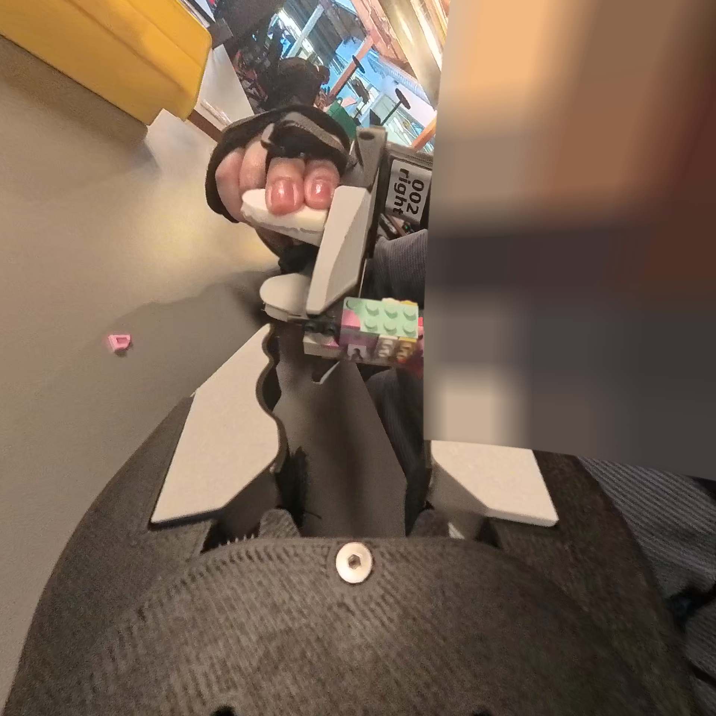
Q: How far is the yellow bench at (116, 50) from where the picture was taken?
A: 9.4 in
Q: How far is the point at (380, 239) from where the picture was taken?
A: 17.9 in
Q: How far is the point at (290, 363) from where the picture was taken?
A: 9.1 in
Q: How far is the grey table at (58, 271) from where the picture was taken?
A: 5.5 in
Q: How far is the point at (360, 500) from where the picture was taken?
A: 7.7 in
